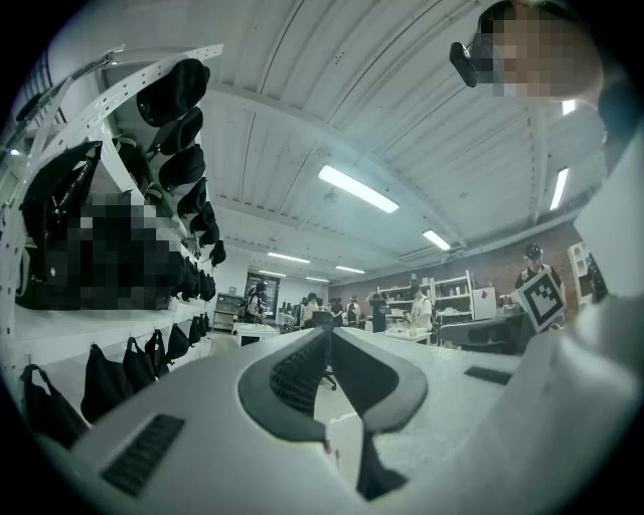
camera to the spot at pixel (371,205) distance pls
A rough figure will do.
Roughly 246 centimetres.
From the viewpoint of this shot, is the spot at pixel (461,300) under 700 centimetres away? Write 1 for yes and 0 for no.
1
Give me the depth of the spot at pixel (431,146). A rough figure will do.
It's about 130 centimetres away.
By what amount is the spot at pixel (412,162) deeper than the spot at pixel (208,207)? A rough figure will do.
Approximately 69 centimetres.
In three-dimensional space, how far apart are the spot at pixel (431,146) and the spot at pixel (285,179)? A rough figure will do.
roughly 193 centimetres
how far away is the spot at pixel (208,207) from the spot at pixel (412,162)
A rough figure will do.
217 centimetres
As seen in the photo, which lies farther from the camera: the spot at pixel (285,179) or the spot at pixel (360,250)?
The spot at pixel (360,250) sits farther back.
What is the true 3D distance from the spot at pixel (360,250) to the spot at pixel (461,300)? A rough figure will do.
Estimated: 297 centimetres.
